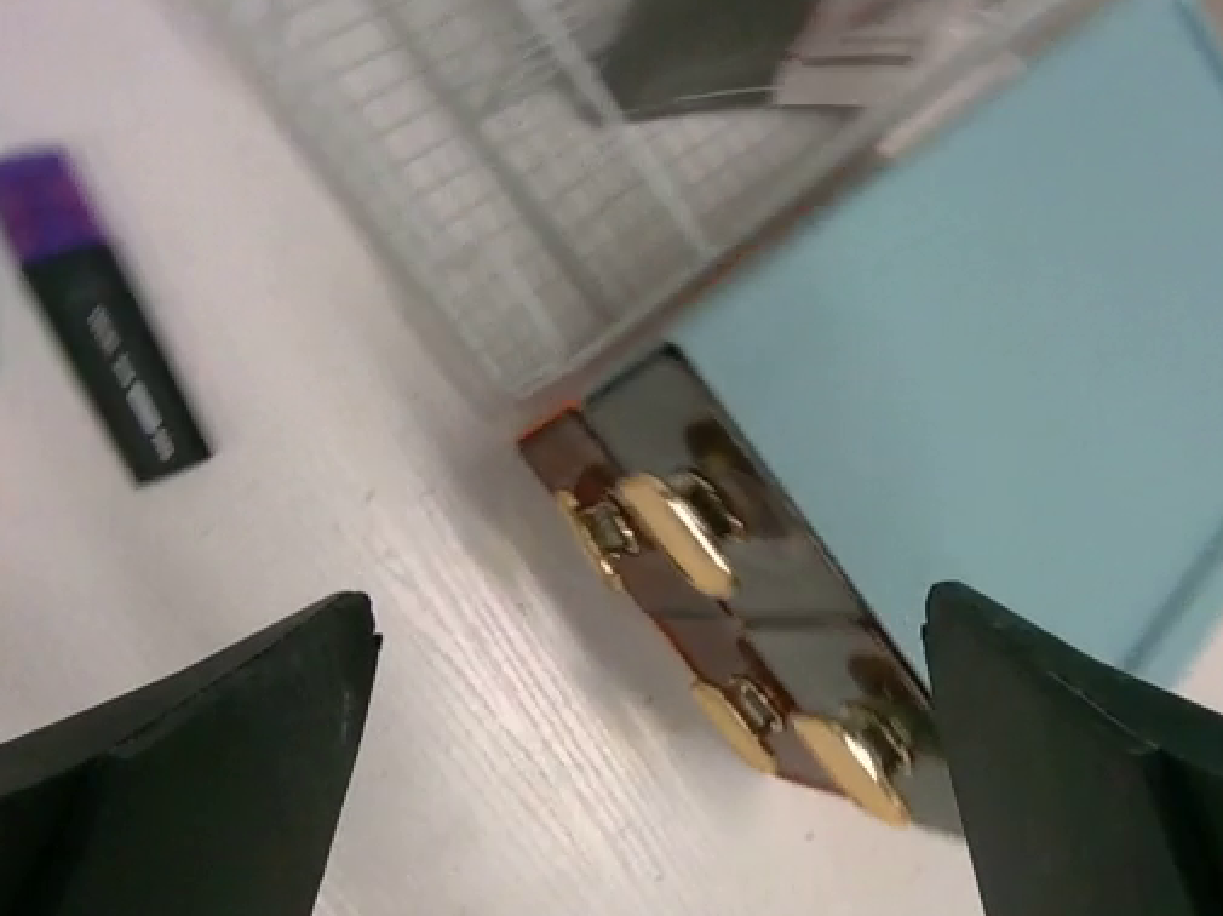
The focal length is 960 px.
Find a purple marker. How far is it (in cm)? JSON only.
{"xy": [73, 270], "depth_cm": 28.1}
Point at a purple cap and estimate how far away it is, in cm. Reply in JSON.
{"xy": [39, 204], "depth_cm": 27.9}
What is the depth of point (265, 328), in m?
0.317
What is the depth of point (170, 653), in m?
0.293
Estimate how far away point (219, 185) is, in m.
0.317
